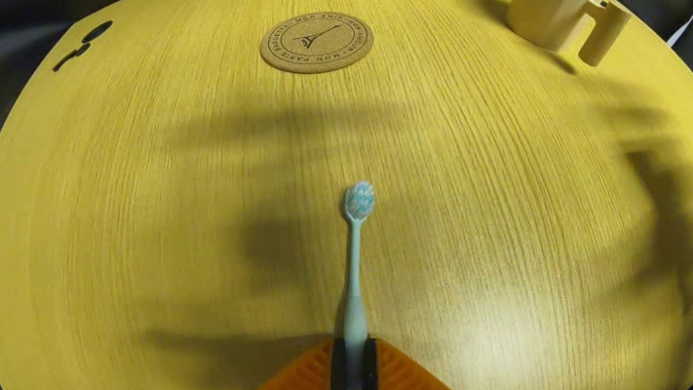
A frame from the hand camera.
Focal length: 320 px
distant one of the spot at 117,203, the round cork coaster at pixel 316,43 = The round cork coaster at pixel 316,43.
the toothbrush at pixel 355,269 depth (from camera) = 14.8 cm.
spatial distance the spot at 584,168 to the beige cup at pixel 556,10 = 16.1 cm.
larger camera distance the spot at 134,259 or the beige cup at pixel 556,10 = The beige cup at pixel 556,10.
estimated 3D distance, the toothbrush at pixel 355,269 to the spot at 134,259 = 13.3 cm.
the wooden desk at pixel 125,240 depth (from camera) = 15.8 cm.
